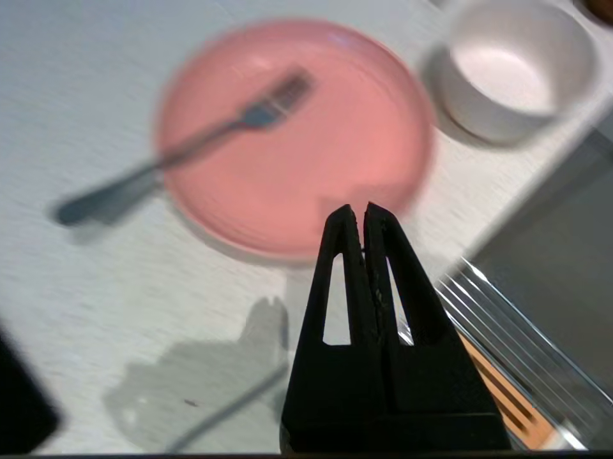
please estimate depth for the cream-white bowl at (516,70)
33.0 cm.
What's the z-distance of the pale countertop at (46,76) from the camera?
34.4 cm.
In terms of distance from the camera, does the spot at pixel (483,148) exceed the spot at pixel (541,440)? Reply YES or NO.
NO.
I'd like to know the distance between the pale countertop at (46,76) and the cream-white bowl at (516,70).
38.0 cm.
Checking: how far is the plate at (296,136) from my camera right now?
31.3 cm.
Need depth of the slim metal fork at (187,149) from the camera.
30.8 cm.
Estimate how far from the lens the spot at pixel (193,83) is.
32.3 cm.
